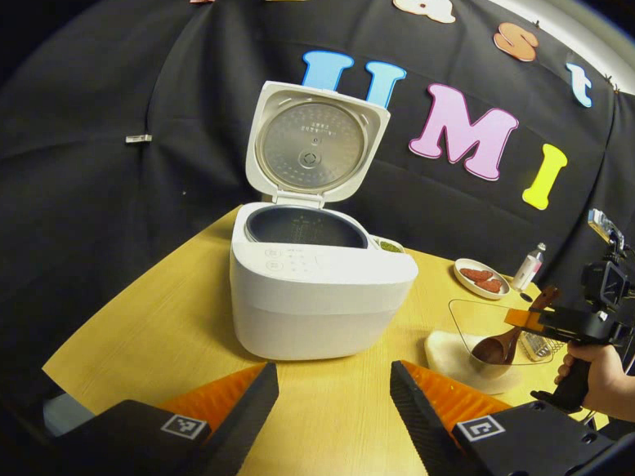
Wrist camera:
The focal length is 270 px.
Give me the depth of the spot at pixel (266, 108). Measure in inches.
Roughly 15.1 inches

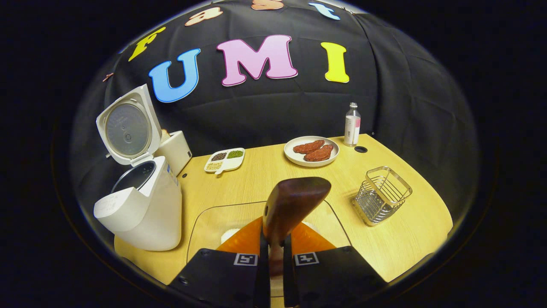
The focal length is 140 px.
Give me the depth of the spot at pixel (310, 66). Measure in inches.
Roughly 21.5 inches

